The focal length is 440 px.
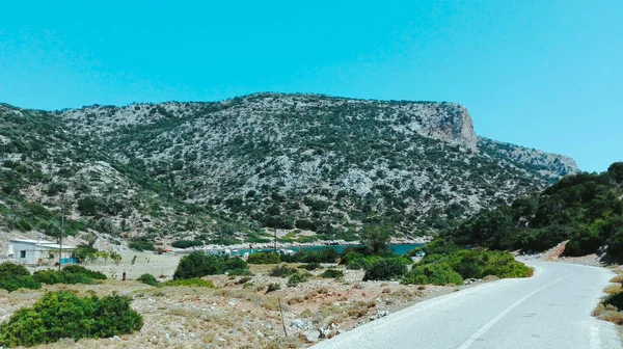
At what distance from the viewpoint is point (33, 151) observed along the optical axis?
76688 mm

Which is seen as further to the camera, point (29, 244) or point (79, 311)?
point (29, 244)

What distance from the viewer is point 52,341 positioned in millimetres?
11023

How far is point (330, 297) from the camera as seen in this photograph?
19.6m

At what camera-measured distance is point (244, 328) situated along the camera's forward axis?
44.3ft

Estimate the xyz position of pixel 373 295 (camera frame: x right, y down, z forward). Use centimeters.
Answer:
(260, 510, 1850)

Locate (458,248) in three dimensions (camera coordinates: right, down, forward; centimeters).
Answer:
(1627, 822, 4862)

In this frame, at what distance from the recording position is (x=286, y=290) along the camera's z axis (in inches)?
942

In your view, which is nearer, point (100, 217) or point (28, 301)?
point (28, 301)

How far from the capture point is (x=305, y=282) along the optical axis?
28.2 metres

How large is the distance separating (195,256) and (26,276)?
12982 millimetres

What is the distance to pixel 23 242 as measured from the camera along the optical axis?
1647 inches

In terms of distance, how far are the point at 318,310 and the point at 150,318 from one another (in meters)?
5.89

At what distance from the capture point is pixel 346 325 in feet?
38.7

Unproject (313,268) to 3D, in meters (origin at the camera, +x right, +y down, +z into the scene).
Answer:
(0.14, 8.61, 40.22)

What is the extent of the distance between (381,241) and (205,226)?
126 feet

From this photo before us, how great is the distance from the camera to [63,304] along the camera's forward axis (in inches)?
473

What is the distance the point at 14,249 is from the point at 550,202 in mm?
58670

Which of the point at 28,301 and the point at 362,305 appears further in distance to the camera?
the point at 28,301

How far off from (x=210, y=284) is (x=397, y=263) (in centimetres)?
1184

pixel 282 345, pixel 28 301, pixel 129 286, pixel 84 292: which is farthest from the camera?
pixel 129 286

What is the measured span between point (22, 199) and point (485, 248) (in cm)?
6155

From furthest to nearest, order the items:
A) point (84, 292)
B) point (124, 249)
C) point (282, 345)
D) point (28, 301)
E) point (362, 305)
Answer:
point (124, 249) > point (84, 292) > point (28, 301) > point (362, 305) > point (282, 345)
